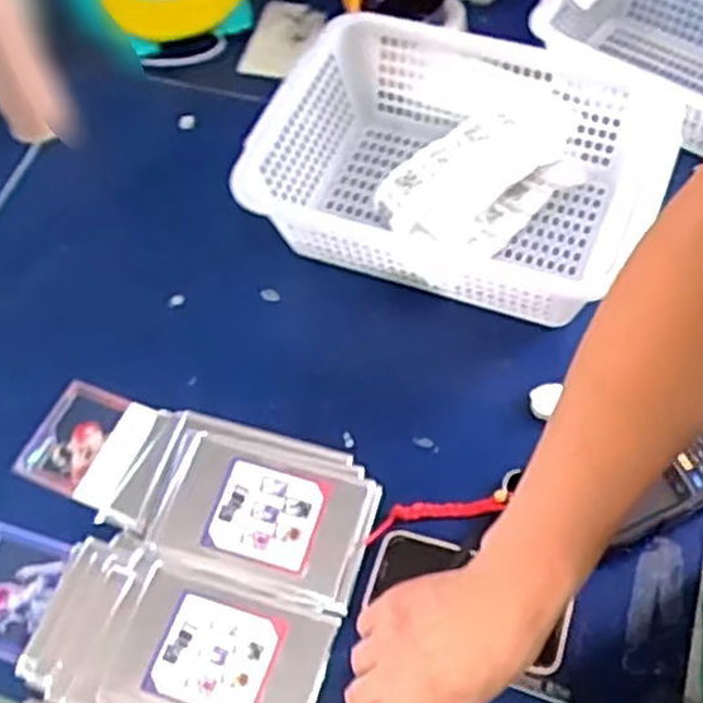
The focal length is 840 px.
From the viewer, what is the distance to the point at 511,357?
0.753 m

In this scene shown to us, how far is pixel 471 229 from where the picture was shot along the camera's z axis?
82.5 cm

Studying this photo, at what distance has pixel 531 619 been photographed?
1.402 ft

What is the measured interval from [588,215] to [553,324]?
0.474 feet

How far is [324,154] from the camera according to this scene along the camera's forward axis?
877 millimetres

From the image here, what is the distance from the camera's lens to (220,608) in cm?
63.2

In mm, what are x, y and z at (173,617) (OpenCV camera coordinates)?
(-135, 203, 629)

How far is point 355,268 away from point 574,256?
0.211 meters

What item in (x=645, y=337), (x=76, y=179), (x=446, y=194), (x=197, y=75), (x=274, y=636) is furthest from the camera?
(x=197, y=75)

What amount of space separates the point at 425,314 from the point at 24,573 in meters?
0.415

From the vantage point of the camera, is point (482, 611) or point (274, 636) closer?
point (482, 611)

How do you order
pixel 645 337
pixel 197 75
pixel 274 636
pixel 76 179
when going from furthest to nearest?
pixel 197 75 → pixel 76 179 → pixel 274 636 → pixel 645 337

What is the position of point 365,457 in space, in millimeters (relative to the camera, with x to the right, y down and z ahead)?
(12, 91, 715)

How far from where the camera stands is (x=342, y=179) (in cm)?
88.7

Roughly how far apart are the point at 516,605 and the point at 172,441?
0.384 metres

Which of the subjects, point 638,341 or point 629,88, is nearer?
point 638,341

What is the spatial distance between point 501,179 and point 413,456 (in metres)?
0.293

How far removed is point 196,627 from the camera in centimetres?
62.2

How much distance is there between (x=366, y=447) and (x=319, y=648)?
17.6 cm

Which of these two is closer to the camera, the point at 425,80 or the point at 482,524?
the point at 482,524

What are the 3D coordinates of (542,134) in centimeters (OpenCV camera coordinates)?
(18.5, -20.8, 83.8)

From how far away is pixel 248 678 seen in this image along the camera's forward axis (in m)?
0.604

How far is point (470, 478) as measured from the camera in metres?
0.695
